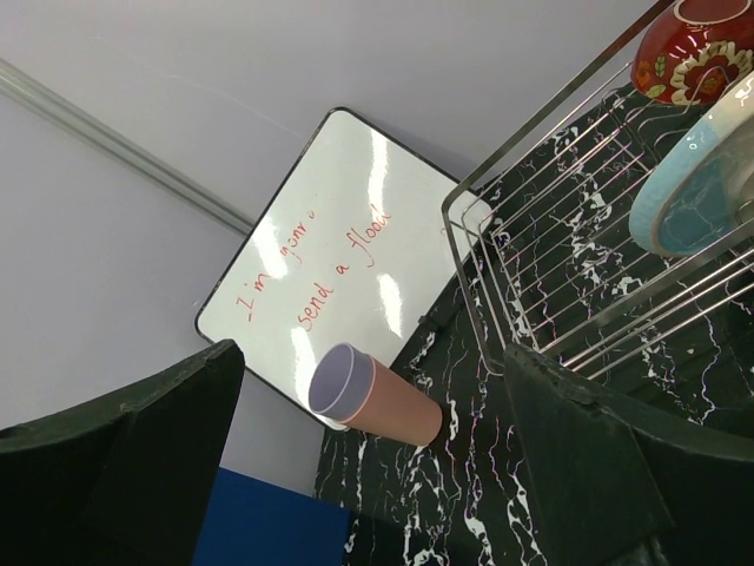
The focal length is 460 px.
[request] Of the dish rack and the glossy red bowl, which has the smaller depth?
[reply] glossy red bowl
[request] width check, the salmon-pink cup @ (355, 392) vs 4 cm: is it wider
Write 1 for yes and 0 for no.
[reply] 1
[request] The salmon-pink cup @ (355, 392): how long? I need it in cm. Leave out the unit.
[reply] 17.0
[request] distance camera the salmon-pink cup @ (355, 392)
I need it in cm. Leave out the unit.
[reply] 50.2
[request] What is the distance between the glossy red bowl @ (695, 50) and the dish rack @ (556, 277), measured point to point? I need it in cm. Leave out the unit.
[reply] 25.9
